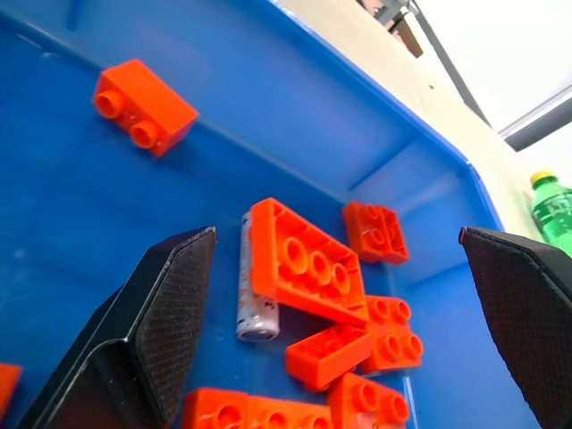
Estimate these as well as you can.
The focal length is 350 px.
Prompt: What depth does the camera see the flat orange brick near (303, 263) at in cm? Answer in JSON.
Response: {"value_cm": 13.3}

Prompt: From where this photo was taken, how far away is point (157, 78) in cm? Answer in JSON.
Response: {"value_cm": 14.7}

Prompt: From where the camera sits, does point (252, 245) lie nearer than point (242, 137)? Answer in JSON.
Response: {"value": true}

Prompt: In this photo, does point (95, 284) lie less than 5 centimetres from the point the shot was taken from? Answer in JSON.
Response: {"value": false}

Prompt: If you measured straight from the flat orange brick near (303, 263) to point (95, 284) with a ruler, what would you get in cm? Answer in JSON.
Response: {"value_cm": 7.0}

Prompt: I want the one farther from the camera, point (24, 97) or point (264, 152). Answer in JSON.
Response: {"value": "point (264, 152)"}

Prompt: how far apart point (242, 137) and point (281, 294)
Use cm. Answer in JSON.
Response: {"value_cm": 8.4}

